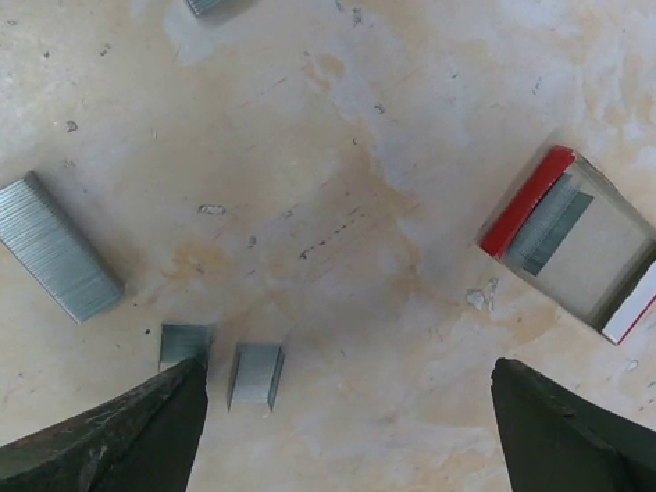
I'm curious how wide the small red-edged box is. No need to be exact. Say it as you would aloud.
Four centimetres.

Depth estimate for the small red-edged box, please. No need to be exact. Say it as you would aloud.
Seventeen centimetres.

